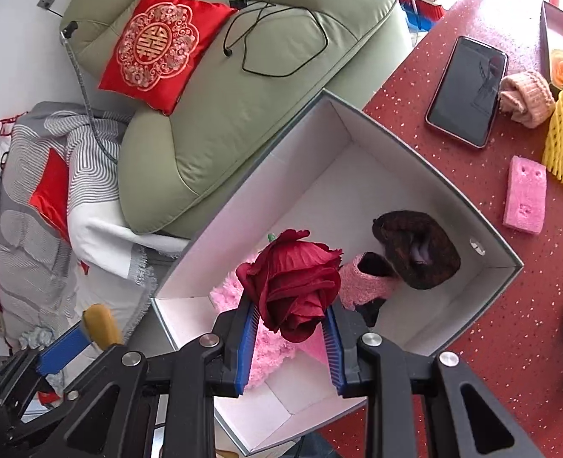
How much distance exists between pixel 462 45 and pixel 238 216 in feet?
1.160

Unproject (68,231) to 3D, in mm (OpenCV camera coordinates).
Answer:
(-661, 10, 613)

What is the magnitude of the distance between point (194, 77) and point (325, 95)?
64.5cm

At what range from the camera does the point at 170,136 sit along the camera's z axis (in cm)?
68.2

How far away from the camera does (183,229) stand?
2.378 ft

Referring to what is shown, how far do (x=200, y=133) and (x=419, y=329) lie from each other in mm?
590

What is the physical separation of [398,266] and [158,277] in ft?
3.100

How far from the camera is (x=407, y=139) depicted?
0.827ft

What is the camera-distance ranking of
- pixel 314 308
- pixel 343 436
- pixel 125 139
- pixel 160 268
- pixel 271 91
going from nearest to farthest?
pixel 314 308 < pixel 343 436 < pixel 271 91 < pixel 125 139 < pixel 160 268

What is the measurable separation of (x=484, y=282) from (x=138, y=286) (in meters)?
1.001

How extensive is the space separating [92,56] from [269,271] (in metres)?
1.172

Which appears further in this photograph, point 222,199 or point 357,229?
point 222,199

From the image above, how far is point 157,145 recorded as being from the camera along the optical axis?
66.5cm

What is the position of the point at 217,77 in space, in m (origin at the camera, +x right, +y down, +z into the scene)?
(-0.163, -0.377, 0.562)

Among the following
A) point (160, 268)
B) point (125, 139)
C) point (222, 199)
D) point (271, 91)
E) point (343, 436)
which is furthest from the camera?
point (160, 268)

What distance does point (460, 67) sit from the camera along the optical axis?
21.3cm

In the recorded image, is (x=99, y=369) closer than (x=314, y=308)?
Yes

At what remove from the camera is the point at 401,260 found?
0.593ft

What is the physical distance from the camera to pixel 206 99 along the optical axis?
0.577m

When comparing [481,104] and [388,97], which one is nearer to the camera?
[481,104]

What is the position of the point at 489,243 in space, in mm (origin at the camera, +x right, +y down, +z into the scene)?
(144, 10, 139)

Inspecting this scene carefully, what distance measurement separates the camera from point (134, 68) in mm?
647

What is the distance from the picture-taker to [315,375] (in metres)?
0.263
